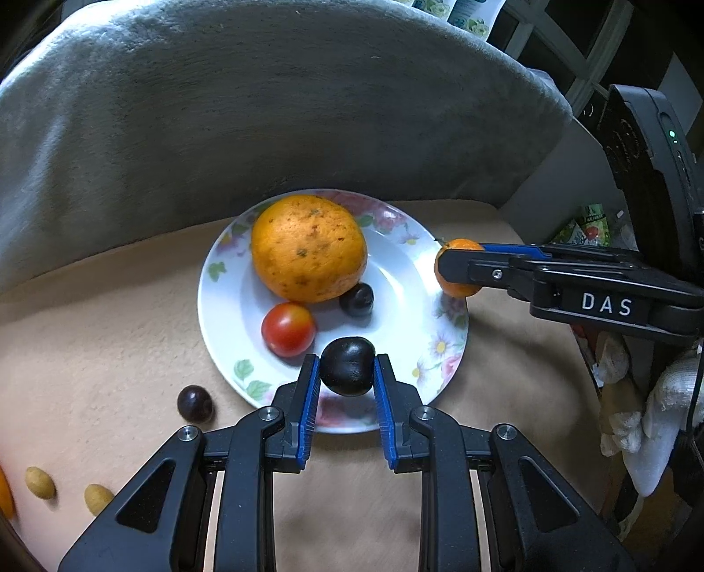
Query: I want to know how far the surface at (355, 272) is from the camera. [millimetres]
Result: 160 mm
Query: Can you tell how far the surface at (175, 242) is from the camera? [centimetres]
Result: 17.8 cm
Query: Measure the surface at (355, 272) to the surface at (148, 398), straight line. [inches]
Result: 6.2 in
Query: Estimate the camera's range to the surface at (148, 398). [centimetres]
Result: 13.1 cm
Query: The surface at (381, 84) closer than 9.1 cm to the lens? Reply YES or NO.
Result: NO
